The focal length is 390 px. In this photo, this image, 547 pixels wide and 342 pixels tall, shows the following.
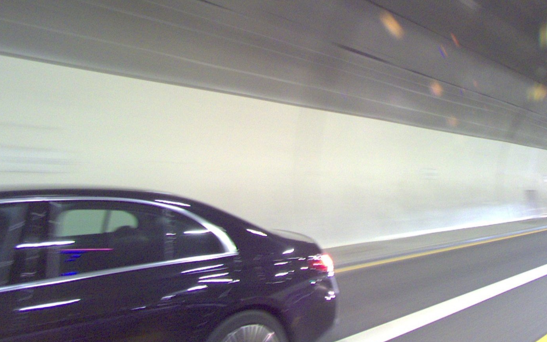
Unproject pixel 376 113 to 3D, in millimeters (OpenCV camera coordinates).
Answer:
(2557, -1381, 9560)

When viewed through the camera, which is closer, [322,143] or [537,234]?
[322,143]

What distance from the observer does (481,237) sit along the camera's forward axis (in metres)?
10.0

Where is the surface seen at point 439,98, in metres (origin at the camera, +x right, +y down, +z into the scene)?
(4.68, -1.97, 10.73)

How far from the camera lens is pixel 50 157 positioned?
581 cm

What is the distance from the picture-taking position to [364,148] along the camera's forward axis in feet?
31.7

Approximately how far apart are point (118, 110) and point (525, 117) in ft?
47.0

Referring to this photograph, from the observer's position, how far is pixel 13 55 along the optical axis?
5.38m

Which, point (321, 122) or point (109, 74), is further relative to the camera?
point (321, 122)

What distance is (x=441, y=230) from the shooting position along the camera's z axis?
11334mm

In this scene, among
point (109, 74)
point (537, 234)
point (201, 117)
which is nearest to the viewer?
point (109, 74)

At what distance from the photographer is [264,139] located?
25.9ft

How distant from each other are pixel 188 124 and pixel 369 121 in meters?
4.66

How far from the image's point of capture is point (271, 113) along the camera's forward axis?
25.9 ft

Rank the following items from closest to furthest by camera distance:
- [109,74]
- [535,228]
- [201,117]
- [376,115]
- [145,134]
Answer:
[109,74] < [145,134] < [201,117] < [376,115] < [535,228]

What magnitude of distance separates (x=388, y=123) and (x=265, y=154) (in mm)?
3796

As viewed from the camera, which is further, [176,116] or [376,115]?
[376,115]

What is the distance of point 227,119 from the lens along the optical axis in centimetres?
735

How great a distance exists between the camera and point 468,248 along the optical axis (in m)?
8.61

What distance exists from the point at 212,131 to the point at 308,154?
7.72 ft

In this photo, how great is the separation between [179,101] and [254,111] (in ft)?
4.98

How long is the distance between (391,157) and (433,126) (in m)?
1.94

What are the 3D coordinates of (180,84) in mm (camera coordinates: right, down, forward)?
(-1532, -1390, 6697)
